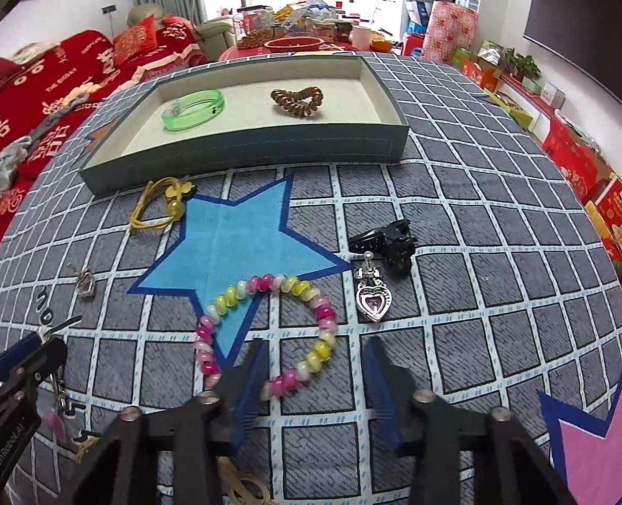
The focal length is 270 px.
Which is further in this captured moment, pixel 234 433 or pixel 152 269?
pixel 152 269

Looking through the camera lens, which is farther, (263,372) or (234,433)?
(263,372)

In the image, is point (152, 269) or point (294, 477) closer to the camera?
point (294, 477)

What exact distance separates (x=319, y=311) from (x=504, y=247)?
5.36 inches

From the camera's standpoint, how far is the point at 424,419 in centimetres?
6.3

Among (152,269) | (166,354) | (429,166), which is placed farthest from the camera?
(429,166)

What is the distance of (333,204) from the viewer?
174mm

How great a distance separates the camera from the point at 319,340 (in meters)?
0.12

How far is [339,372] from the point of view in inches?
4.60

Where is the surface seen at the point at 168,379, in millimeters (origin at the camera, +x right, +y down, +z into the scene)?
(-74, 63, 114)

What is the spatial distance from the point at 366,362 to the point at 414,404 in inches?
1.62

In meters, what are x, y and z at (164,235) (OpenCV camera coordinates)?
(-0.100, -0.013, 0.166)

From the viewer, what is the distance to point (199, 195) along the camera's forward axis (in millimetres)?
186

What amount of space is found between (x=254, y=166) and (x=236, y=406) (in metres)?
0.17

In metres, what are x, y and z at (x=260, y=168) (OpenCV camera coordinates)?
(-0.039, -0.065, 0.199)

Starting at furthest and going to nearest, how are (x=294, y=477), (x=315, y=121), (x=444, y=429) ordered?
(x=315, y=121)
(x=294, y=477)
(x=444, y=429)

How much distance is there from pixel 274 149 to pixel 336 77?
20.9 centimetres

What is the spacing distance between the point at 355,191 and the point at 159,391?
17.0cm

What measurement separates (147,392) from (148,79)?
169.4cm

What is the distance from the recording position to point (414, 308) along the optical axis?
0.13 meters

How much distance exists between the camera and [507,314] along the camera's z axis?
127 millimetres

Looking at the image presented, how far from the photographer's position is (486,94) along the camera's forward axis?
315 millimetres

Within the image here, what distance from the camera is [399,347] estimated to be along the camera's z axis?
0.400ft
